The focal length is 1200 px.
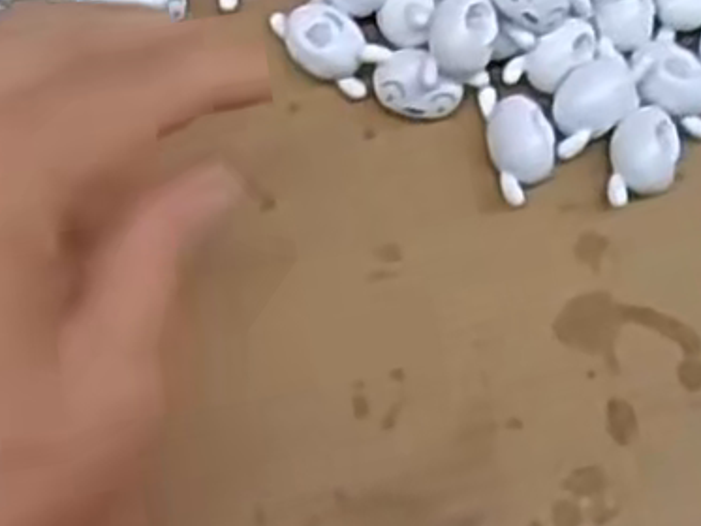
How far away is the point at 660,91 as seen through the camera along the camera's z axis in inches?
12.70

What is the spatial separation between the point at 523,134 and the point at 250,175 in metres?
0.074

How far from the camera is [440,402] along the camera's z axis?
0.307m

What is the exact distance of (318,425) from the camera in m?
0.304

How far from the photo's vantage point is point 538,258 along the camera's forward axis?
31.8 cm

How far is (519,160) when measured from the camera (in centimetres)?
31.7

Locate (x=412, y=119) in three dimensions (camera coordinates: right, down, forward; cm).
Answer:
(1.7, -3.9, 32.9)

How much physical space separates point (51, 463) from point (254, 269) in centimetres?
12.5

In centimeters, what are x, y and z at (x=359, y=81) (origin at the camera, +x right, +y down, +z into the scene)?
(0.3, -5.0, 33.2)

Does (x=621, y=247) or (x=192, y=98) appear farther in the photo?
(x=621, y=247)

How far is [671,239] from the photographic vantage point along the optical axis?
32.2 cm

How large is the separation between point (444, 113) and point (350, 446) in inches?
3.61

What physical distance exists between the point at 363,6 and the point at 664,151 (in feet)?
0.293

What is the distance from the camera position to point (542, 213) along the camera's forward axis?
1.050ft

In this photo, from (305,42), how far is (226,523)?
127 mm

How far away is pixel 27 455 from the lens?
197 millimetres

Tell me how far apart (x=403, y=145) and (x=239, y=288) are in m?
0.060

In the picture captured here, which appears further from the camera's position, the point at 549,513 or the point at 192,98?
the point at 549,513

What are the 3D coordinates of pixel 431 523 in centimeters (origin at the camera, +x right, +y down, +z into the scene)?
(1.9, 6.1, 29.7)

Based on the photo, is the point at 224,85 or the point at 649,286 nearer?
the point at 224,85

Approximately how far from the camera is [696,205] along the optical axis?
32.4 cm
